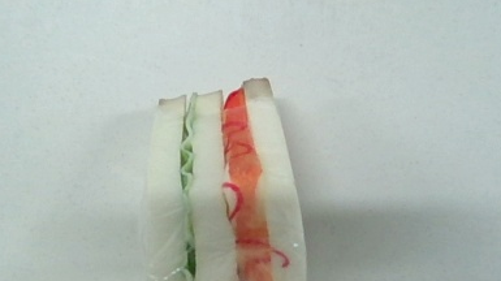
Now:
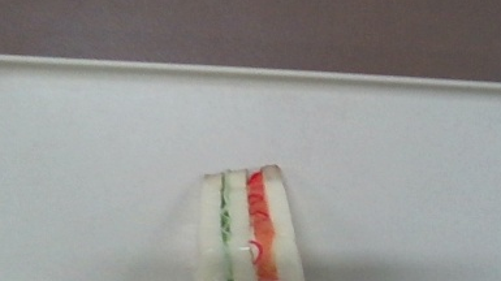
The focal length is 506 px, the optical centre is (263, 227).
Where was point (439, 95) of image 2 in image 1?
out of view
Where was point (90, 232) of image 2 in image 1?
[15, 154]
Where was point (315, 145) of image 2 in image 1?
[309, 22]
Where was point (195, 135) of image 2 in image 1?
[145, 15]
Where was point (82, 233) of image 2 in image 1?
[5, 156]
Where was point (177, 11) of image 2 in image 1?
out of view
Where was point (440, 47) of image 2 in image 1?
out of view
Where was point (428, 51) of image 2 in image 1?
out of view
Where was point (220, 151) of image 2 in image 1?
[181, 36]
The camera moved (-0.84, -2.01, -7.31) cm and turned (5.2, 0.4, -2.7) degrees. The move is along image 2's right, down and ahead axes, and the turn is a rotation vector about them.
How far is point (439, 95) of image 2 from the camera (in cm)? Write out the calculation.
Same point in image 1: out of view, so can't triangulate
Depth by eye ~ 31.0 cm
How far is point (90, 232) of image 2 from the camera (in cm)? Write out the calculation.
Same point in image 1: (15, 154)
Lens distortion: small
Corrected for the turn = (15, 154) rotated by (-5.2, -0.4, 2.7) degrees = (16, 189)
Shift in x = 16 - 90 = -74 px
Pixels from centre = 16 - 263 = -247 px
Depth = (focal length * move right - pixels from centre * move ahead) / shift = (506 * (-0.84) - (-247) * (-7.31)) / (-74) = (-425.04 - 1805.57) / (-74) = -2230.61 / (-74) = 30.1 cm
